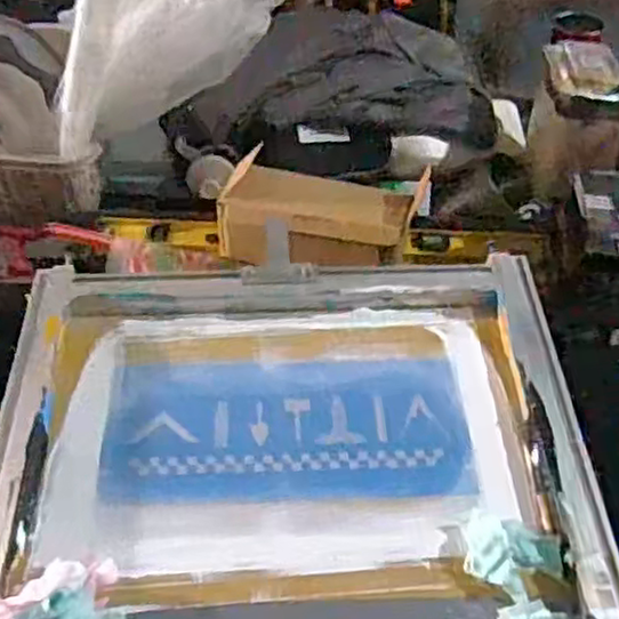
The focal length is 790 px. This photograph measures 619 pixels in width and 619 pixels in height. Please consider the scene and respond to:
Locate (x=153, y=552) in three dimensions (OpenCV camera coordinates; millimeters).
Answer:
(-133, 207, 663)

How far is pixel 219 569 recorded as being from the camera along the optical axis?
2.173 feet

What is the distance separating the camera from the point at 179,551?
0.665 meters

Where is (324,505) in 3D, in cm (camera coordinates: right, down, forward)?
(1.4, 17.5, 69.9)

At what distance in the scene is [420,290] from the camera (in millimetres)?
847

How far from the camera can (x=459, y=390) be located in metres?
0.780

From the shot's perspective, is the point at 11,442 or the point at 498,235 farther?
the point at 498,235

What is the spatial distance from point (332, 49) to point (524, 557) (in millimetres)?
747

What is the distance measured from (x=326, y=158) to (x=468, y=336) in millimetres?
407

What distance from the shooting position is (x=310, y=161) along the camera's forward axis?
111.8cm

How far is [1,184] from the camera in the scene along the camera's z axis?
3.391ft

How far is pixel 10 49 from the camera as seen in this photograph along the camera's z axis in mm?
1052

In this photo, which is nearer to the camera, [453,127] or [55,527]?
[55,527]

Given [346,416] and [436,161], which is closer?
[346,416]

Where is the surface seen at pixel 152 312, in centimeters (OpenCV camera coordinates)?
(-16.7, 0.3, 82.8)

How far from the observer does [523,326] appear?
809 millimetres

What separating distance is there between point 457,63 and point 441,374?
0.560m

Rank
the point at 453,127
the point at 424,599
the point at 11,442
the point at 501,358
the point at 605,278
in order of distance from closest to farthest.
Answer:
the point at 424,599
the point at 11,442
the point at 501,358
the point at 605,278
the point at 453,127

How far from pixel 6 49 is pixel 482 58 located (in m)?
0.785

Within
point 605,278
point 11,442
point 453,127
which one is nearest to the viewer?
point 11,442

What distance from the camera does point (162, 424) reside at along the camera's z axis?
0.750m

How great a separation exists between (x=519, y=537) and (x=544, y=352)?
194 mm

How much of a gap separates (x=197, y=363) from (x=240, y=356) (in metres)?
0.045
